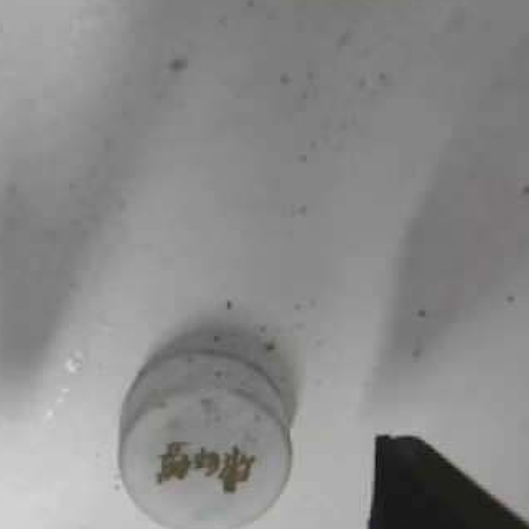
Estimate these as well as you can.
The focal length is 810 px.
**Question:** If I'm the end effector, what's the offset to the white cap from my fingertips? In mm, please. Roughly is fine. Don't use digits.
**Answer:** Six millimetres right / three millimetres up / ten millimetres forward

